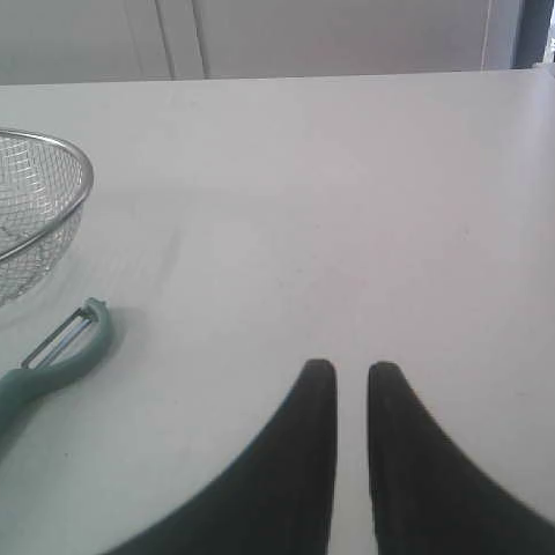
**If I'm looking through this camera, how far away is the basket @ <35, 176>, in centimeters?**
About 43.8cm

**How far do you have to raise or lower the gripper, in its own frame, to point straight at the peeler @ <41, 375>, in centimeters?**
Down: 9.9cm

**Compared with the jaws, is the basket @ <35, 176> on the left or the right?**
Left

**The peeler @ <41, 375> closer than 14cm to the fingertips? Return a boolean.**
False

